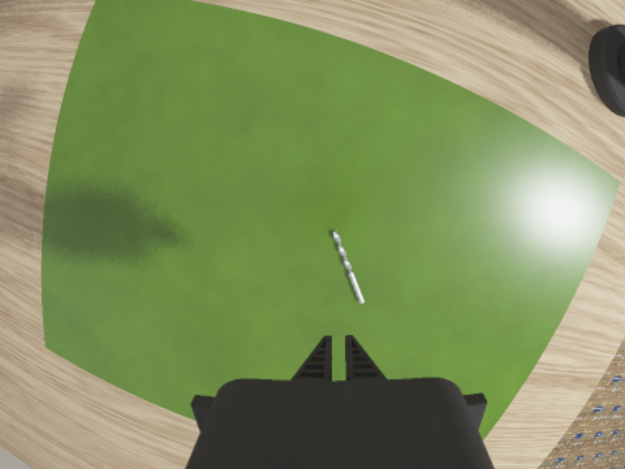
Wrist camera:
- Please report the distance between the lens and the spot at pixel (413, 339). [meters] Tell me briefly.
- 0.281 meters from the camera.
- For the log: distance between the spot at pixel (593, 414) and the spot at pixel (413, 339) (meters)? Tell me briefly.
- Roughly 1.767 meters in a straight line.
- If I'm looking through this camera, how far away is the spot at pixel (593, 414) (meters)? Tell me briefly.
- Depth: 1.159 meters.
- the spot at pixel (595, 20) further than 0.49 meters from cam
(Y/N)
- N
